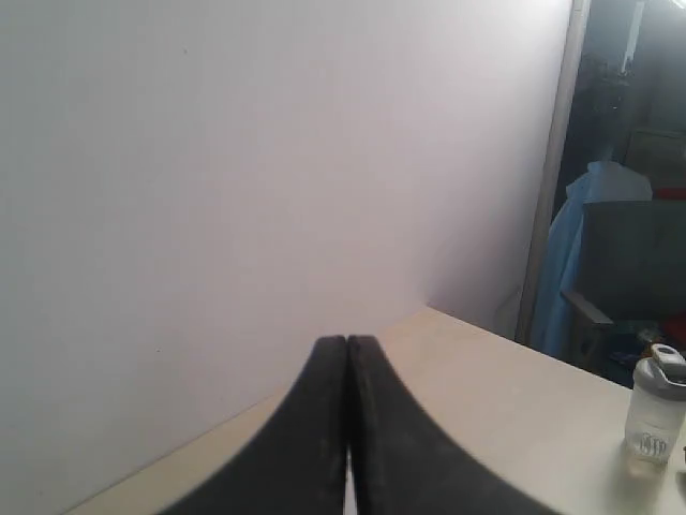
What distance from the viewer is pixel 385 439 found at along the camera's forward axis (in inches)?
2.99

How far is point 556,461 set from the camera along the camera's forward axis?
0.750 meters

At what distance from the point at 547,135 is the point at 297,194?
89.5 cm

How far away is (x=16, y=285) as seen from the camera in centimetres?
53.1

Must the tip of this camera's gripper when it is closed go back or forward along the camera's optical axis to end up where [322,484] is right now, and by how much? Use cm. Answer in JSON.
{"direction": "back", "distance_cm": 5.5}

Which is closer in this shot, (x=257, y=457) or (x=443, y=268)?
(x=257, y=457)

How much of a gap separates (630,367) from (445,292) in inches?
26.78

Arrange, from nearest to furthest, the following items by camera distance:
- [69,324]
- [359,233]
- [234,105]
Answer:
[69,324]
[234,105]
[359,233]

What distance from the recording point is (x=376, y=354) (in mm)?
106

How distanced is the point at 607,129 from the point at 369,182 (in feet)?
3.529

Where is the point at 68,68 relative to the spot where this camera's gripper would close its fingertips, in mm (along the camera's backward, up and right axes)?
(-390, 190, -263)

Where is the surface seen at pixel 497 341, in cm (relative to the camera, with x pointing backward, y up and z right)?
(-105.5, -21.5, 31.2)

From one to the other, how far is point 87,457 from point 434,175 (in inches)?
29.21

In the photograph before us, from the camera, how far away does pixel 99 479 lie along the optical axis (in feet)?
2.184

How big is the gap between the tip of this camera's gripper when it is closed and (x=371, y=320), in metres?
0.910

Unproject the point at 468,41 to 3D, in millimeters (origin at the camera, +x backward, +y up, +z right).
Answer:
(-1010, 365, 243)

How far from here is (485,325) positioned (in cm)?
144.7

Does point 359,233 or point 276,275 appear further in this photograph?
point 359,233

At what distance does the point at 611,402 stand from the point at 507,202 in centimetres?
57.8

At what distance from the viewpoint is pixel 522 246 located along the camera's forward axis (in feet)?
4.875

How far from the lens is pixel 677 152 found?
177.2 centimetres

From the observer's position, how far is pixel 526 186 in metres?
1.392

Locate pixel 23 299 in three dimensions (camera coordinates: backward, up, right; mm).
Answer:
(-539, -67, -321)

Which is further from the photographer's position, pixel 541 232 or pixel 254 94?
pixel 541 232

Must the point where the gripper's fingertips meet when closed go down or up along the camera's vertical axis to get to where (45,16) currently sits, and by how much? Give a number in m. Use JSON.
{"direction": "up", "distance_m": 0.229}

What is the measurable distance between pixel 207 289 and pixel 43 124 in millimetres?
285

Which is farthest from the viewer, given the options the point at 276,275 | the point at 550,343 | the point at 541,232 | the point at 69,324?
the point at 550,343
